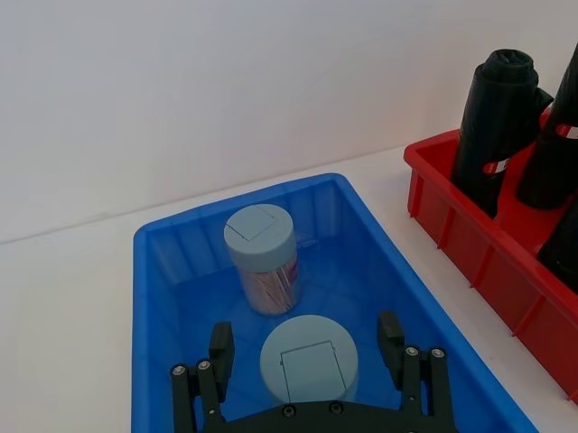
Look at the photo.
Say which is more distant from the camera: the cotton swabs @ (271, 287) or the surface at (126, 114).
surface at (126, 114)
Say which is more distant from the camera: the surface at (326, 251) or the surface at (309, 391).
surface at (326, 251)
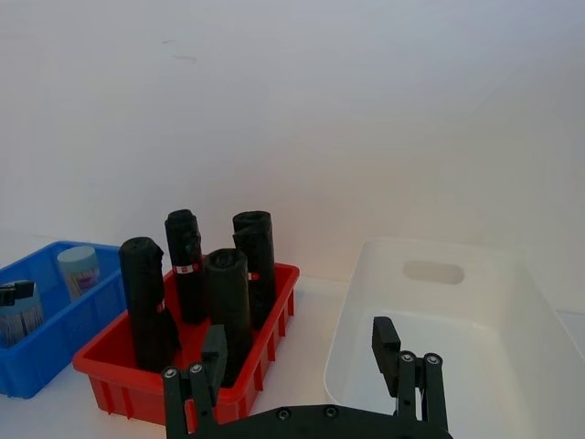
Say which is more distant from the camera: the white box @ (513, 303) or the surface at (15, 250).
surface at (15, 250)
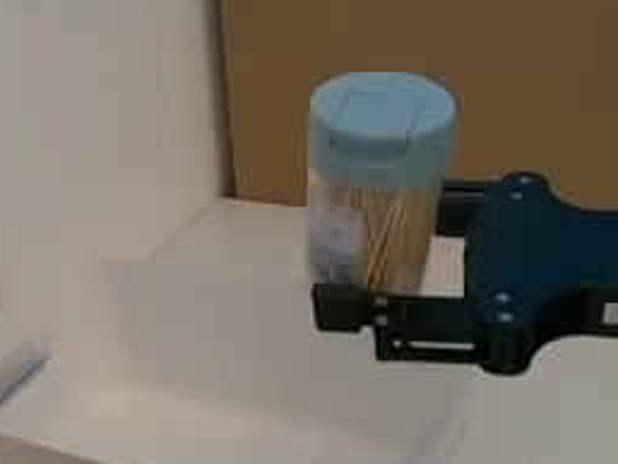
Say which is more distant from the camera: the surface at (323, 260) or the surface at (46, 181).
surface at (46, 181)
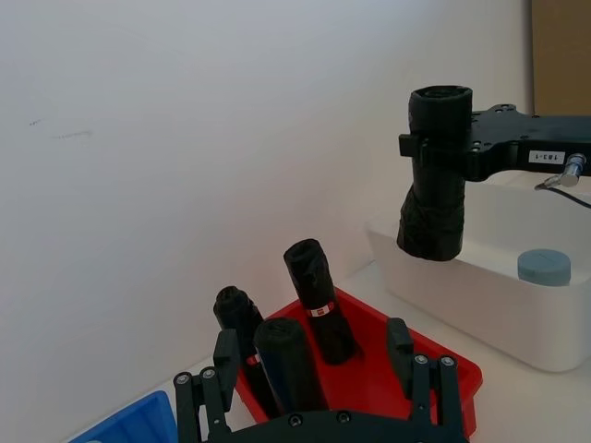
Say which is more distant from the camera: the black roll @ (288, 365) or the white box @ (480, 295).
white box
